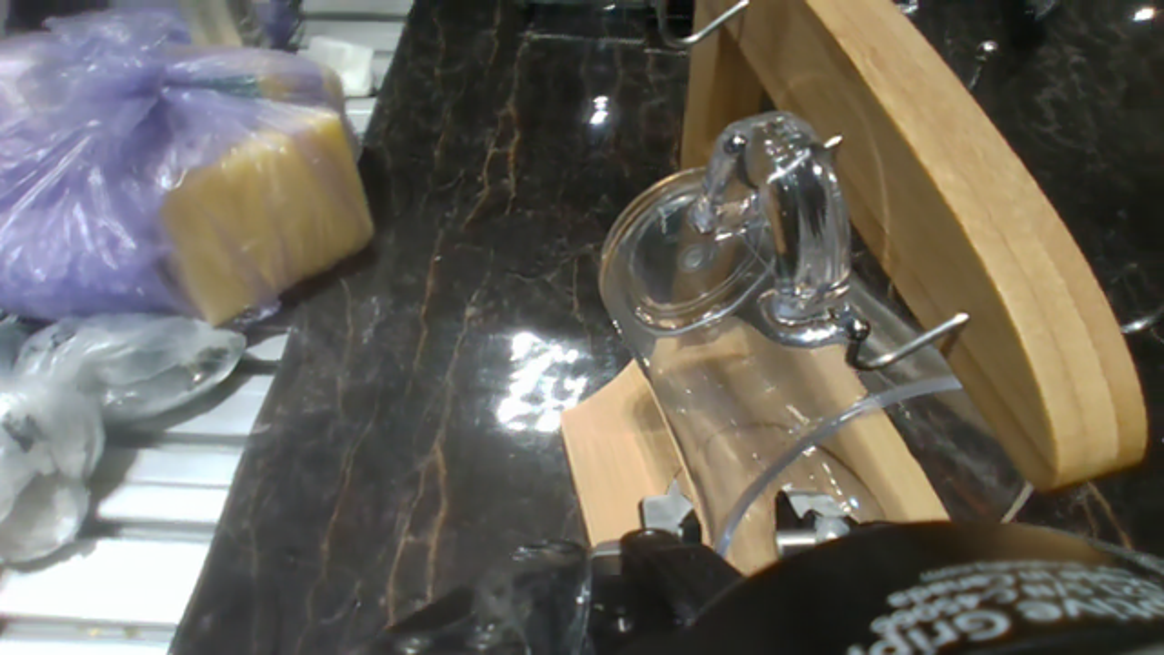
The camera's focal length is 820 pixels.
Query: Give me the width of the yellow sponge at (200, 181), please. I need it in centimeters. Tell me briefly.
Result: To fit around the yellow sponge at (200, 181), the fingers should spread 7.5 centimeters.
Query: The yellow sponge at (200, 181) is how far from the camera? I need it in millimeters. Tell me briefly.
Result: In this image, the depth of the yellow sponge at (200, 181) is roughly 364 millimeters.
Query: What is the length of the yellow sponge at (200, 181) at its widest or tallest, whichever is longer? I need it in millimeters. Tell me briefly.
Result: The estimate for the length of the yellow sponge at (200, 181) is 107 millimeters.
